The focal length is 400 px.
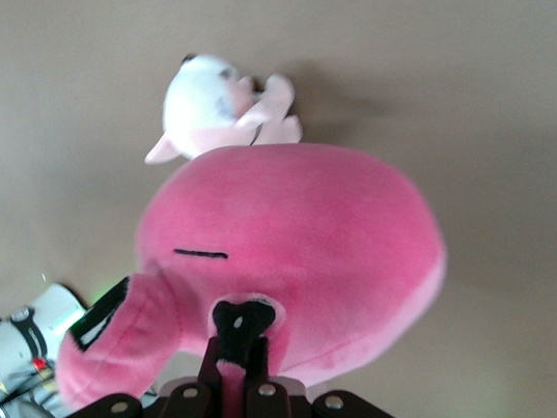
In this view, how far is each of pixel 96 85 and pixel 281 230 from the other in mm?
634

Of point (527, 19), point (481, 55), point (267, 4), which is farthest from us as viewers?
point (267, 4)

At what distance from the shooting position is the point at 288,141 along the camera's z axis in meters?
0.52

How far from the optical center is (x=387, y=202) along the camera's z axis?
7.85 inches

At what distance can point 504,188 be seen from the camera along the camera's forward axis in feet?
1.49

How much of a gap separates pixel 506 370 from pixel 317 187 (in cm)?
49.5

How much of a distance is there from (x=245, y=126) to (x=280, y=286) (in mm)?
266

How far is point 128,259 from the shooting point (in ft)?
2.74

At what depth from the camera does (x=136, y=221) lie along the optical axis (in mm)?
774

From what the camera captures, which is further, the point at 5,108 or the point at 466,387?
the point at 5,108

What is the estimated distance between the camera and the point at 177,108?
0.41m

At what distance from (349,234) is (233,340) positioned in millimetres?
76

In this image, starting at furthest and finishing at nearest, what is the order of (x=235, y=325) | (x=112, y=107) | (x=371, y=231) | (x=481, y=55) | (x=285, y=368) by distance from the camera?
(x=112, y=107) > (x=481, y=55) > (x=371, y=231) > (x=285, y=368) > (x=235, y=325)

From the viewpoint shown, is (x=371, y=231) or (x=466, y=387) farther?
(x=466, y=387)

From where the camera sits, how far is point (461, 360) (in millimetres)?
562

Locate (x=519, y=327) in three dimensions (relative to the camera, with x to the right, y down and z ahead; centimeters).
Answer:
(30.0, 14.8, 50.6)

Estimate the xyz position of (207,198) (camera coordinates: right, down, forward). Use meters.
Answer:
(-0.034, -0.005, 0.192)

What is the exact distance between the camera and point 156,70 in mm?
613

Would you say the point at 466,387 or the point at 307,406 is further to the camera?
the point at 466,387

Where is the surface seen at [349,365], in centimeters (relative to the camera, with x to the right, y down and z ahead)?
(3.1, 7.0, 17.9)

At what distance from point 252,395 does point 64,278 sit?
1.05 meters

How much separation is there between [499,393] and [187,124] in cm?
54.2

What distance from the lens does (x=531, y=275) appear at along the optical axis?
47.5 cm
